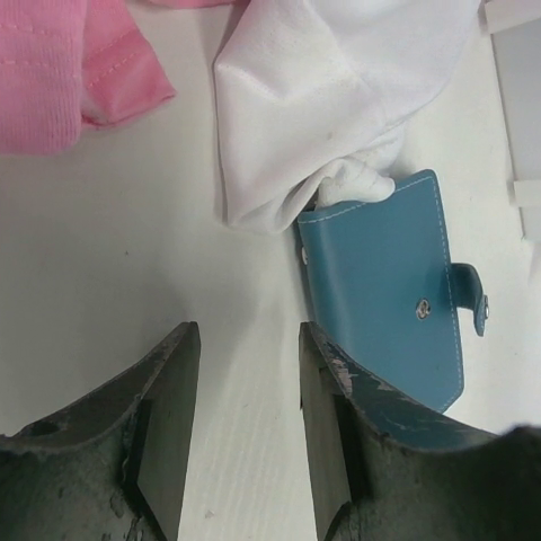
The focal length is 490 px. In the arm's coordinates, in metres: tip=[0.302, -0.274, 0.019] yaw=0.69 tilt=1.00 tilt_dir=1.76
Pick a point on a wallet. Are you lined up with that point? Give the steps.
Wallet: at (389, 286)
Where the gripper would land, going straight down: (222, 327)
Gap right in the picture ≈ 0.063 m
Gap up in the picture ≈ 0.012 m
Picture right, in the arm's axes = (cos(yaw), sin(yaw)) = (cos(0.69), sin(0.69)) = (0.771, 0.637)
Picture up, in the arm's axes = (-sin(yaw), cos(yaw)) = (-0.637, 0.771)
Move = gap right * picture right + gap up * picture up = 0.063 * (0.771, 0.637) + 0.012 * (-0.637, 0.771) = (0.041, 0.049) m
Goal = tip + move = (0.302, -0.274) + (0.041, 0.049) = (0.343, -0.225) m
Length of the move = sqrt(0.041^2 + 0.049^2) = 0.064 m
Lined up (within 0.02 m)? 0.064 >= 0.02, so no
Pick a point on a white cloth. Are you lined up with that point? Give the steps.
White cloth: at (333, 67)
Where the gripper would land, going straight down: (222, 327)
Gap right in the picture ≈ 0.017 m
Gap up in the picture ≈ 0.078 m
Picture right, in the arm's axes = (cos(yaw), sin(yaw)) = (cos(0.69), sin(0.69)) = (0.771, 0.637)
Picture up, in the arm's axes = (-sin(yaw), cos(yaw)) = (-0.637, 0.771)
Move = gap right * picture right + gap up * picture up = 0.017 * (0.771, 0.637) + 0.078 * (-0.637, 0.771) = (-0.037, 0.071) m
Goal = tip + move = (0.302, -0.274) + (-0.037, 0.071) = (0.265, -0.203) m
Length of the move = sqrt((-0.037)^2 + 0.071^2) = 0.080 m
Lined up (within 0.02 m)? 0.080 >= 0.02, so no
